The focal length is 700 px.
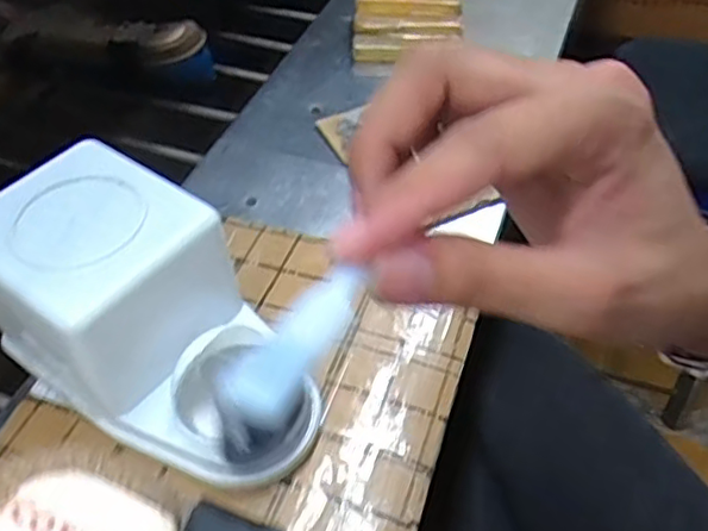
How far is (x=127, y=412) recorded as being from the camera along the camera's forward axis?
35.7 centimetres

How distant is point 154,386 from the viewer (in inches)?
13.91

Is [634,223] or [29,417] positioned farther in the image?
[29,417]

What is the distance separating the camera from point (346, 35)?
67.0cm

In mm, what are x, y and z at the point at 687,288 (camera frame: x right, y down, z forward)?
(92, 6, 191)

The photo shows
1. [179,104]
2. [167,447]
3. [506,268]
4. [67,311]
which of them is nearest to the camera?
[506,268]

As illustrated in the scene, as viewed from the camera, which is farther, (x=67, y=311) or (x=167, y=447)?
(x=167, y=447)

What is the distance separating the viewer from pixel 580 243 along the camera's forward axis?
186 mm

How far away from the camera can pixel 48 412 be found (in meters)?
0.394

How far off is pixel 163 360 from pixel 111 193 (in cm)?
9.1

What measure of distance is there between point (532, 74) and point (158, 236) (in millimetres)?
212

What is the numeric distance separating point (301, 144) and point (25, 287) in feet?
0.929

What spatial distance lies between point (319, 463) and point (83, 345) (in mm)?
134

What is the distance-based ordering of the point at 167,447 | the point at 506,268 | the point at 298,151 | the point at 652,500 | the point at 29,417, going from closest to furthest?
the point at 506,268 < the point at 167,447 < the point at 29,417 < the point at 652,500 < the point at 298,151

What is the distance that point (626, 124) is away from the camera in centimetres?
17.9

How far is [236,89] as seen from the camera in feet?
2.264

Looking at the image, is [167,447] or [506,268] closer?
[506,268]

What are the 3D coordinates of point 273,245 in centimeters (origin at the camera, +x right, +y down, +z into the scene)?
(-5.5, -1.3, 47.7)

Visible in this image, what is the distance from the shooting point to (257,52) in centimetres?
72.8

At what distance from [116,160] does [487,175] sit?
271 millimetres

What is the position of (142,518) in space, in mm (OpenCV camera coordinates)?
(-54, 64, 178)

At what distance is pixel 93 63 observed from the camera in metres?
0.659

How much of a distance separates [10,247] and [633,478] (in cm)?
42.6
